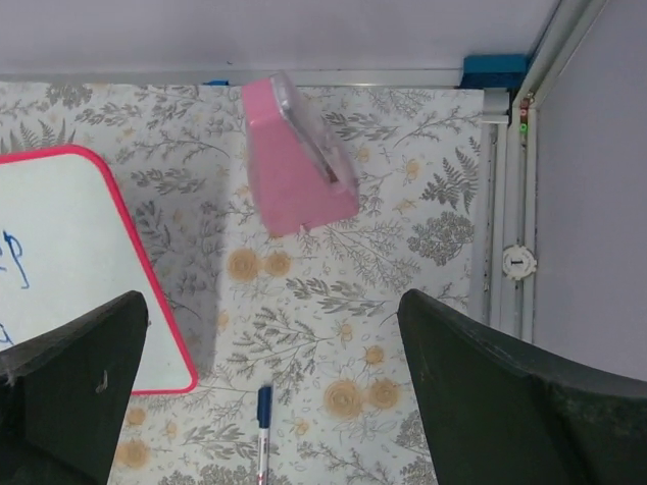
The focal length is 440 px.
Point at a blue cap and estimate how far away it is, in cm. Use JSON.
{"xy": [265, 392], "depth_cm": 46.7}
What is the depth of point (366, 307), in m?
0.469
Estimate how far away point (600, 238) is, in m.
0.331
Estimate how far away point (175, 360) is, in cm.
43.9
